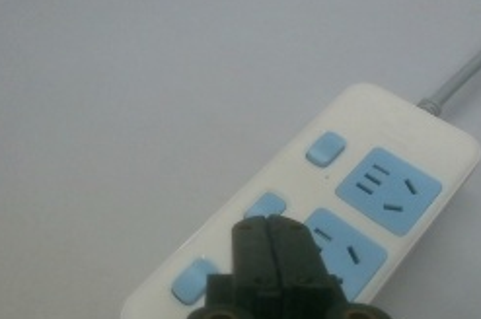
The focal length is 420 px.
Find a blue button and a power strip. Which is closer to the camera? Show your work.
Blue button: at (191, 281), depth ≈ 16.4 cm
Power strip: at (363, 177), depth ≈ 18.5 cm
Compare the depths: 16.4 < 18.5
Closer to the camera: blue button
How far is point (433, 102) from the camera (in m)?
0.22
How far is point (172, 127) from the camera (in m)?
0.24
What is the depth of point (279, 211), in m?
0.18
